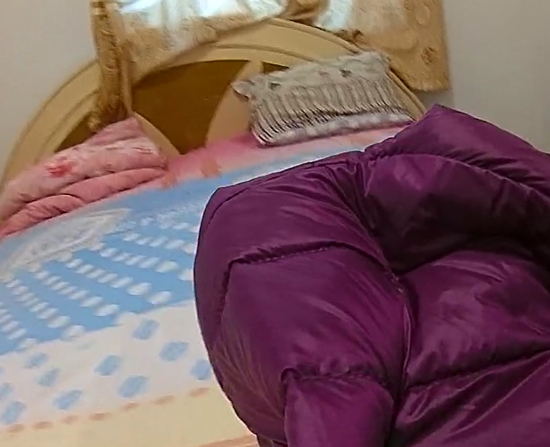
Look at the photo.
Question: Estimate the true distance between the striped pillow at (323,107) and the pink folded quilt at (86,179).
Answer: 0.81m

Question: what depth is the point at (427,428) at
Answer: 0.10m

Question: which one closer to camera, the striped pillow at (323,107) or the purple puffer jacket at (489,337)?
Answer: the purple puffer jacket

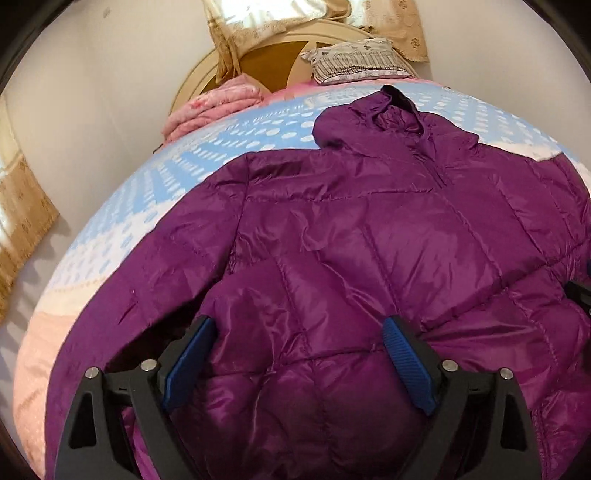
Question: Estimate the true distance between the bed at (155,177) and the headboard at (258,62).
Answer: 1.17m

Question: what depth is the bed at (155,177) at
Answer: 0.53m

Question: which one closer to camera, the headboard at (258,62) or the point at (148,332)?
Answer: the point at (148,332)

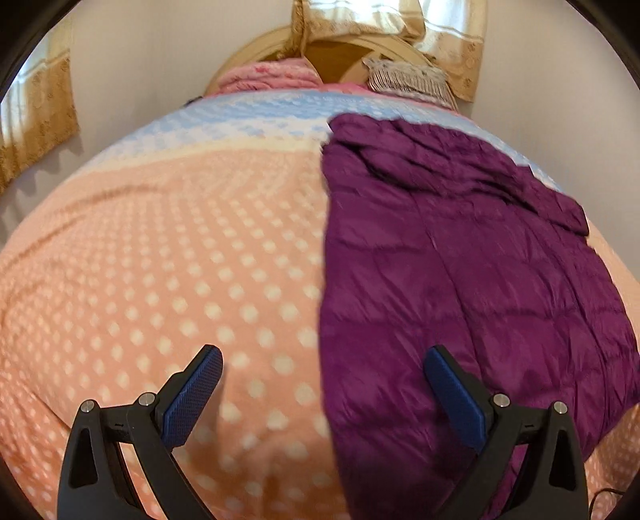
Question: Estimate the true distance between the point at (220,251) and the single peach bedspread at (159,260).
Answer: 0.05m

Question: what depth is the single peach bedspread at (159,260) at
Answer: 0.16m

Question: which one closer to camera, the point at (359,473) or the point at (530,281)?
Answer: the point at (359,473)

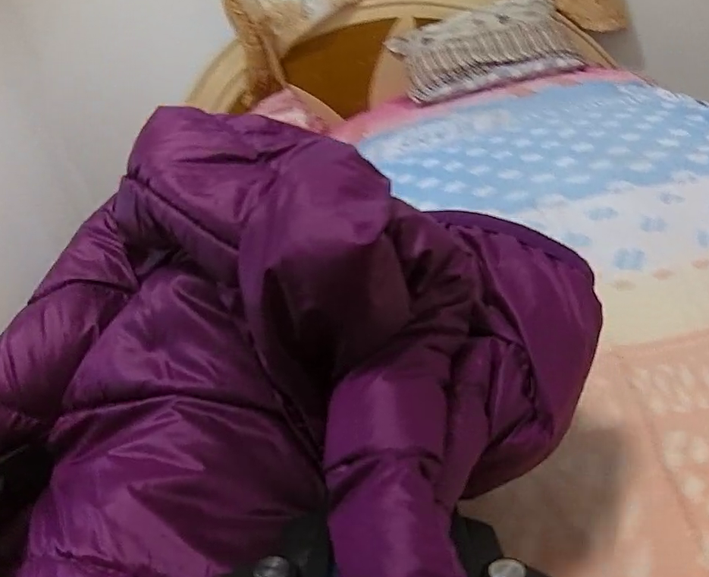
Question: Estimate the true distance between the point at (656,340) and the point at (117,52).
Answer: 2.25m

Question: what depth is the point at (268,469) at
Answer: 0.12m

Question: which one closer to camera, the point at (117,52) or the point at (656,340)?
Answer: the point at (656,340)

